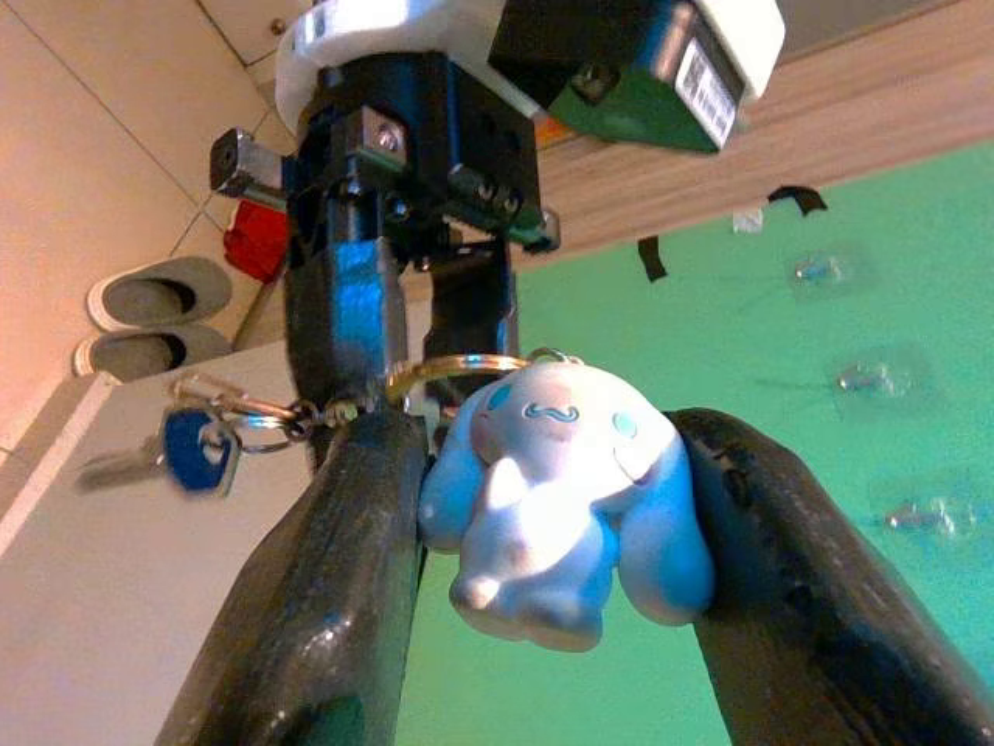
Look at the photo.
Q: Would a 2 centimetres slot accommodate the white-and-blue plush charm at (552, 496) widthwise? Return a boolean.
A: false
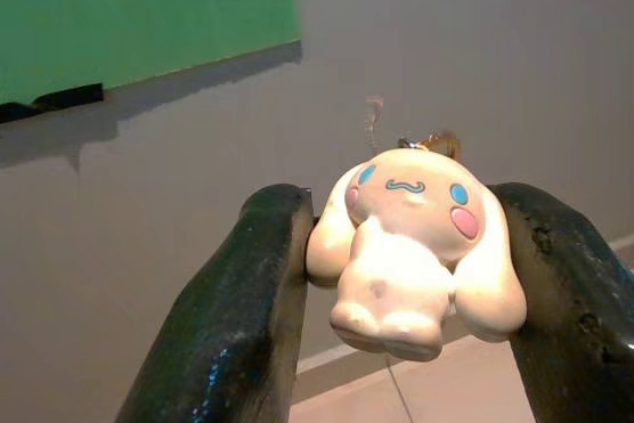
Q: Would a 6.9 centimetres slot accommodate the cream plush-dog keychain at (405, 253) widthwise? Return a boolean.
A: true
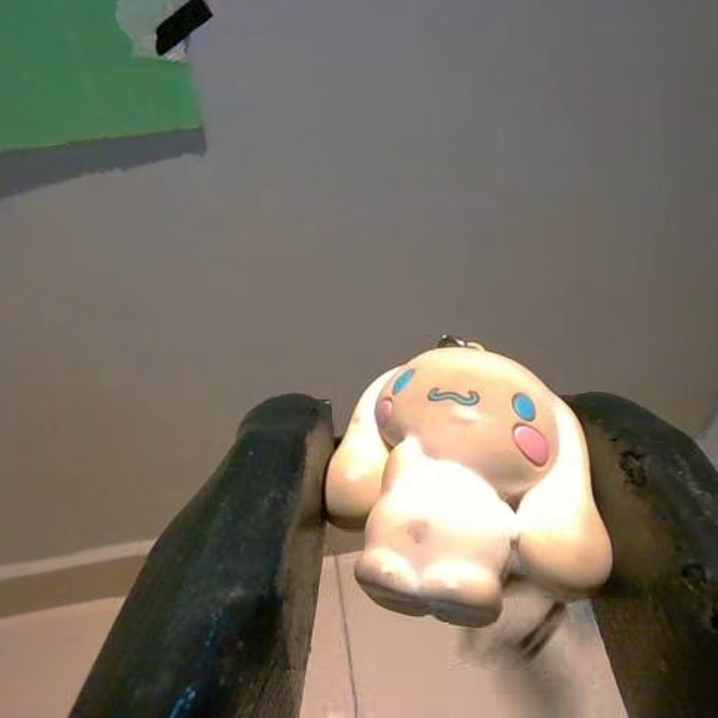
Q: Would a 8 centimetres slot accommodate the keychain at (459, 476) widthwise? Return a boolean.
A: true
